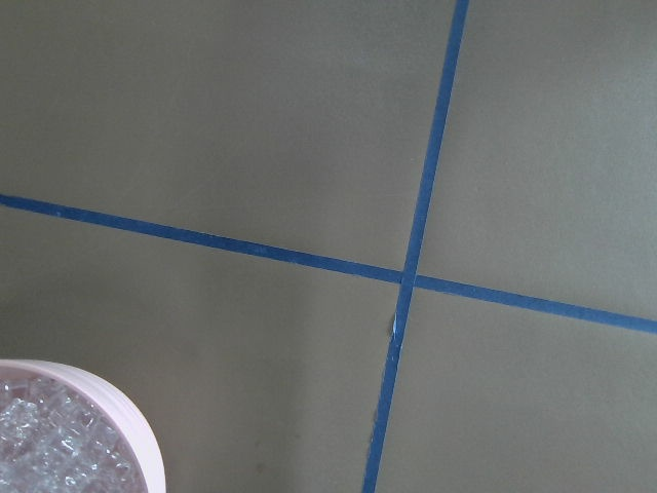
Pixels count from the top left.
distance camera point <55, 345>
about 38.5 centimeters
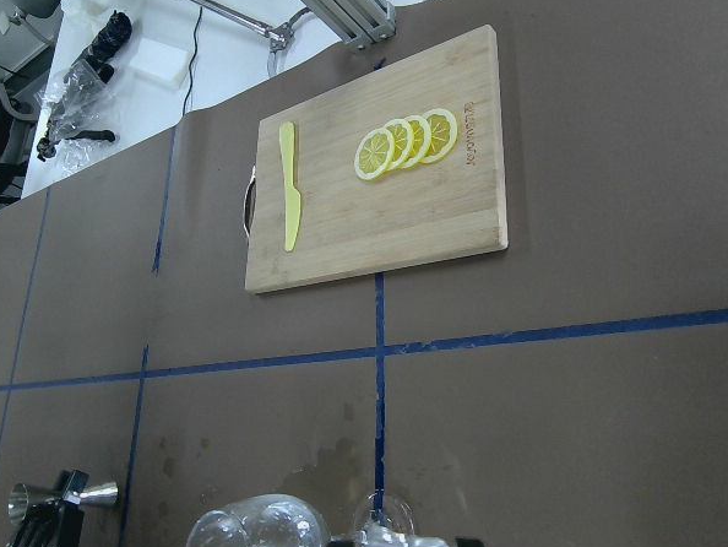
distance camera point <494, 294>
about 51.6 centimeters
